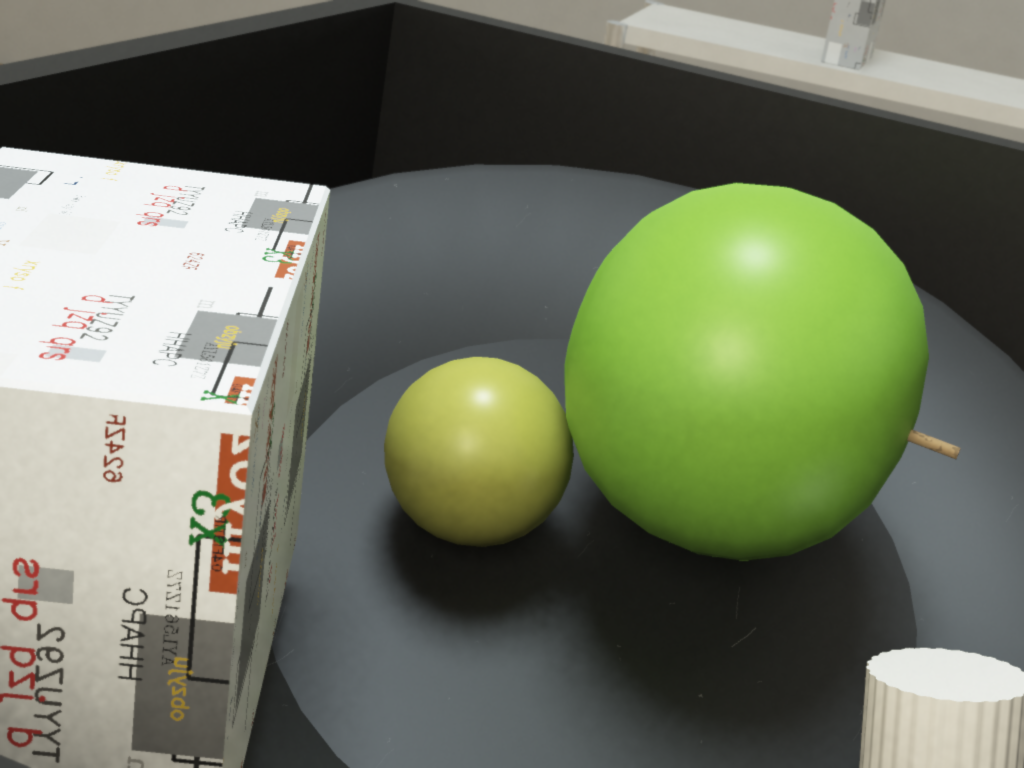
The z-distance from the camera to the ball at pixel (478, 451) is 34.1 cm.
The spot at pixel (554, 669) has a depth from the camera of 34.9 cm.
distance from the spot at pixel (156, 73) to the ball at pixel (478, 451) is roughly 14.0 cm
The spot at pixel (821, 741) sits 34.6 cm from the camera.
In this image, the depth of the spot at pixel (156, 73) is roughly 41.5 cm.
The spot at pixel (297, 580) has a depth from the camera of 35.6 cm.
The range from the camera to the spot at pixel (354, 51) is 51.1 cm.
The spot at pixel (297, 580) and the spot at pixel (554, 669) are 5.6 cm apart.
